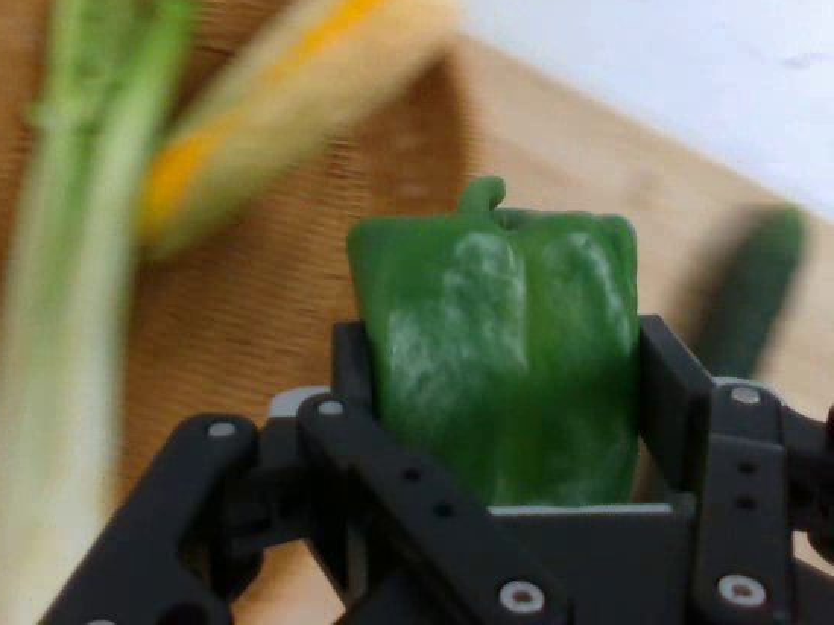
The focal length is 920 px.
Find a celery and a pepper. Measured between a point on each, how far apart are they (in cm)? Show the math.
Celery: at (67, 306), depth ≈ 39.3 cm
Pepper: at (500, 352), depth ≈ 16.9 cm
Difference across the image ≈ 14.8 cm
Depth difference = 39.3 - 16.9 = 22.4 cm
Straight-line distance = √(difference across the image² + depth difference²) = √(14.8² + 22.4²) = 26.8 cm
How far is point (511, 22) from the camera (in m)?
0.503
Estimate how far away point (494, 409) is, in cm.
16.9
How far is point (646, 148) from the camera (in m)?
0.492
